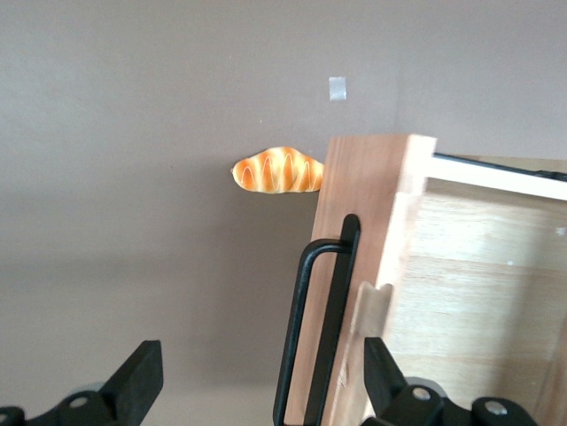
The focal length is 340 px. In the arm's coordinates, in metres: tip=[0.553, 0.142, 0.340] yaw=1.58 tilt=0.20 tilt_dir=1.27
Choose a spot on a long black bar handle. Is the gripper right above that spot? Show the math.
Long black bar handle: pixel (343, 246)
Spot straight below the gripper: (231, 202)
Gap right in the image ≈ 0.066 m
Gap up in the image ≈ 0.015 m, after correcting for the viewing angle (in raw pixels, the point is below the landing spot)
Image right, in the arm's axes = (cos(yaw), sin(yaw)) = (cos(1.58), sin(1.58)) = (-0.009, 1.000)
Image up, in the arm's axes = (-sin(yaw), cos(yaw)) = (-1.000, -0.009)
Move = gap right · image right + gap up · image up = 0.066 · (-0.009, 1.000) + 0.015 · (-1.000, -0.009) = (-0.016, 0.066) m
New position = tip + move = (0.553, 0.142) + (-0.016, 0.066) = (0.537, 0.208) m
Length of the move = √((-0.016)² + 0.066²) = 0.068 m
Lined up (within 0.02 m)? 0.068 ≥ 0.02, so no
